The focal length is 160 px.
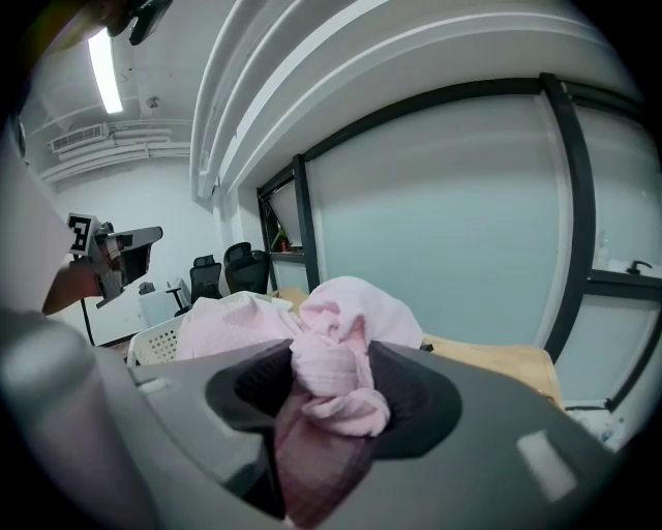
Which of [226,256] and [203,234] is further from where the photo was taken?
[203,234]

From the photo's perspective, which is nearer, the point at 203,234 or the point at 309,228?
the point at 309,228

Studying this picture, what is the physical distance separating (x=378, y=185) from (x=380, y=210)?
156 millimetres

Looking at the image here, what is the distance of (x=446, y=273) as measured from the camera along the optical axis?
28.50 inches

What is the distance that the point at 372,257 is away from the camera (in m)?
1.037

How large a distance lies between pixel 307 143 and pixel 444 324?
5.075ft

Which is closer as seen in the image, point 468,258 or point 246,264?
point 468,258

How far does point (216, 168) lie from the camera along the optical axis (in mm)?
1343

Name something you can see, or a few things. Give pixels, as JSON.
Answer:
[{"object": "pink cloth", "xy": [352, 312]}]

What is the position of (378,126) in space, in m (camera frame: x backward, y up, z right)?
(-0.759, 0.849, 0.292)

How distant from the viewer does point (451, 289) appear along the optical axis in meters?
0.717

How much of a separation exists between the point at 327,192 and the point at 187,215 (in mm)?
2583

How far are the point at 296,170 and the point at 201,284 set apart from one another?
6.750ft

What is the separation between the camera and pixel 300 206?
128.9 cm

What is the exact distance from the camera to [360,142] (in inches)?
34.31

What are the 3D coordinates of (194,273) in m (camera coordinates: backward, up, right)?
(-1.914, -0.143, -2.038)

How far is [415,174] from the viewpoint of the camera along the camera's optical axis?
2.346ft

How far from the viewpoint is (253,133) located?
100.6 cm
